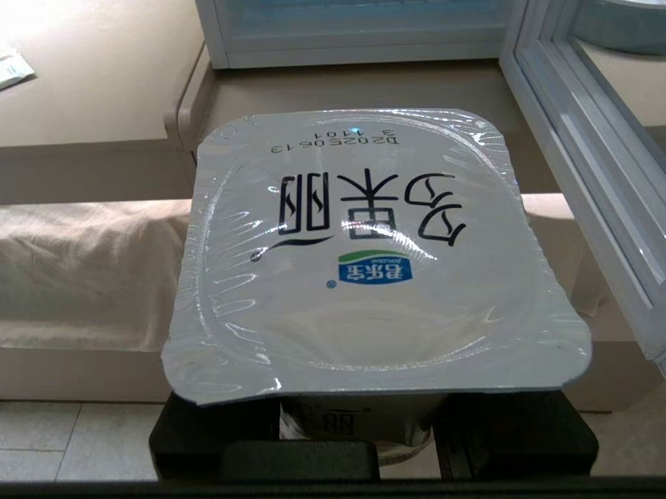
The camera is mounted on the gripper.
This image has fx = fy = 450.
what's the real distance point (262, 73) to point (487, 73) Answer: 10.5 inches
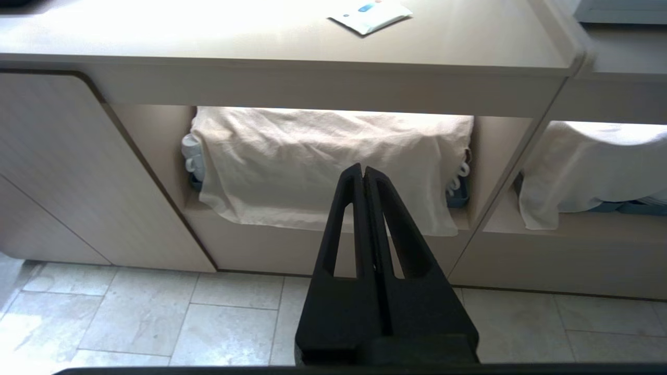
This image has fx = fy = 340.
what's the real distance point (296, 257) to point (46, 163) Answer: 27.5 inches
